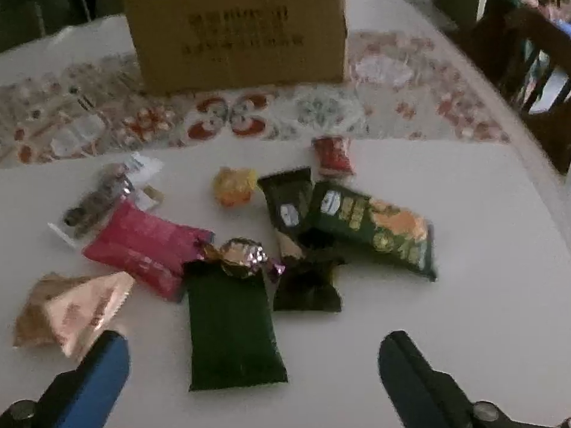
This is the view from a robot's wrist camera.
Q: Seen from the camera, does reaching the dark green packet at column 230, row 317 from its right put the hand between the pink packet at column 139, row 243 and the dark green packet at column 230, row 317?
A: No.
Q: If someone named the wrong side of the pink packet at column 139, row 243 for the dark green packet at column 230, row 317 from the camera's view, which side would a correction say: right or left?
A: Right.
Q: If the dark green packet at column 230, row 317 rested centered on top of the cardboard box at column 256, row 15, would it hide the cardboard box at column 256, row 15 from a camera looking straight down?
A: No.
